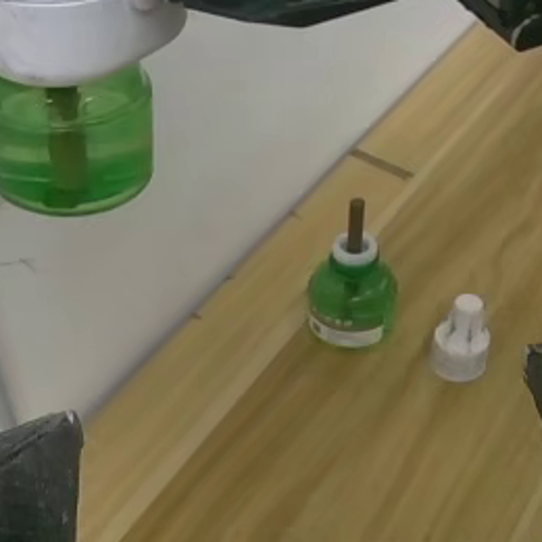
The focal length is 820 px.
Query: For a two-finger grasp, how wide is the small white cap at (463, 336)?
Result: 2.9 centimetres
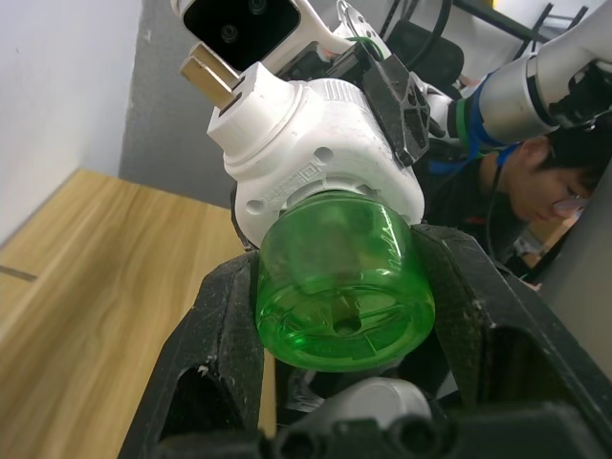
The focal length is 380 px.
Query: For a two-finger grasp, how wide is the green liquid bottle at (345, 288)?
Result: 3.9 centimetres
